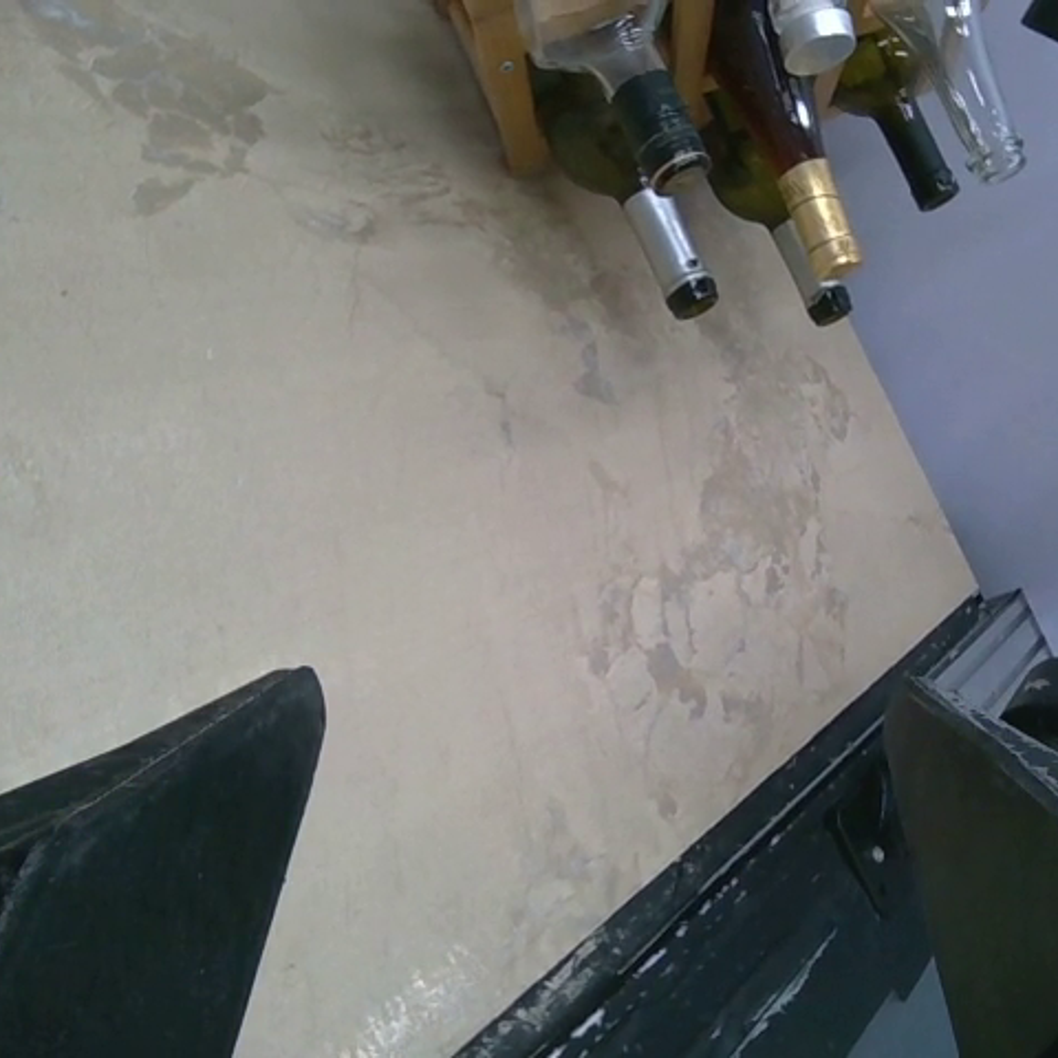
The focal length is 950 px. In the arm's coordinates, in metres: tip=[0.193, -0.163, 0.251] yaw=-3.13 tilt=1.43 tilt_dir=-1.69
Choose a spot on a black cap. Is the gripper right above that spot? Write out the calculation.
Black cap: at (693, 298)
Going straight down, the gripper lands at: (114, 895)
Error right in the picture ≈ 0.182 m
Error up in the picture ≈ 0.313 m
Picture right, in the arm's axes = (cos(yaw), sin(yaw)) = (cos(-3.13), sin(-3.13)) = (-1.000, -0.012)
Picture up, in the arm's axes = (-sin(yaw), cos(yaw)) = (0.012, -1.000)
Move = error right * picture right + error up * picture up = 0.182 * (-1.000, -0.012) + 0.313 * (0.012, -1.000) = (-0.178, -0.315) m
Goal = tip + move = (0.193, -0.163) + (-0.178, -0.315) = (0.015, -0.478) m
Length of the move = sqrt((-0.178)^2 + (-0.315)^2) = 0.362 m
Lined up (within 0.02 m)? 0.362 >= 0.02, so no
